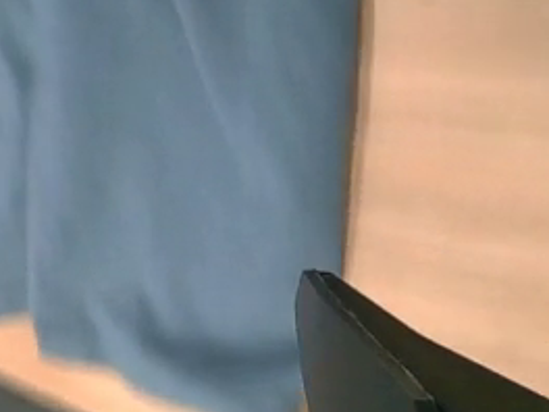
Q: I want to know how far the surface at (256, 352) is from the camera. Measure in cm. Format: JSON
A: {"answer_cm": 30.2}
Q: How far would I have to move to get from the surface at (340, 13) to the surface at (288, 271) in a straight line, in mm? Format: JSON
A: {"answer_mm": 95}
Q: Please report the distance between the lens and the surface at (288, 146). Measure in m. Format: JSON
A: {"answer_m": 0.254}
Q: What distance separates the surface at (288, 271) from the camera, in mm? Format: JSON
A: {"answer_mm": 278}
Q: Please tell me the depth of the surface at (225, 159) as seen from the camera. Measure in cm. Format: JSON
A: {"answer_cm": 27.4}
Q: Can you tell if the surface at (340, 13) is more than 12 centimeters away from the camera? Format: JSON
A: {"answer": true}
